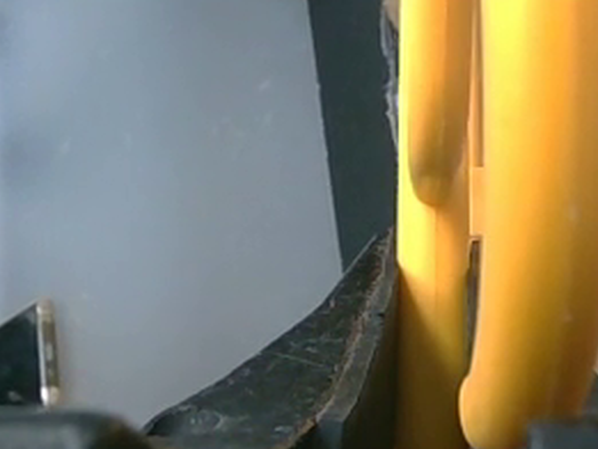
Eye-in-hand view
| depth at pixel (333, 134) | 51 centimeters |
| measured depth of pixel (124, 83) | 66 centimeters |
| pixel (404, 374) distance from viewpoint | 11 centimeters |
